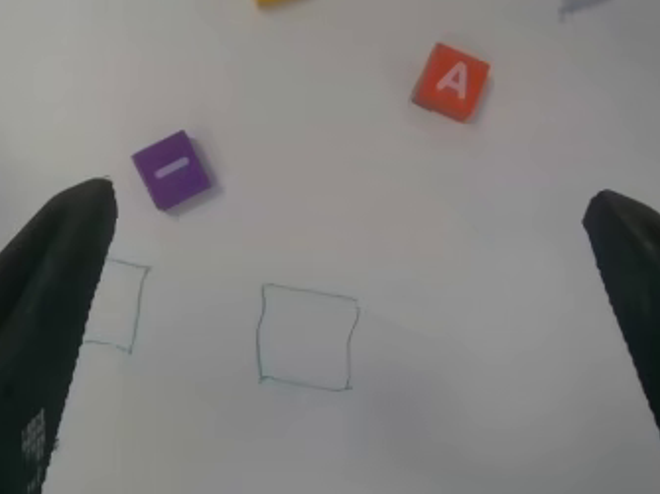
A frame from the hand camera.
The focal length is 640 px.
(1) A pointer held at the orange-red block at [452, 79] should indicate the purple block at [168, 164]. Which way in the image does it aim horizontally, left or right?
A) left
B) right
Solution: A) left
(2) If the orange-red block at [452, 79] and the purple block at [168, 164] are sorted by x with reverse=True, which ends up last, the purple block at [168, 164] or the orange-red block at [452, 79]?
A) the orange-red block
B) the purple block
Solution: B) the purple block
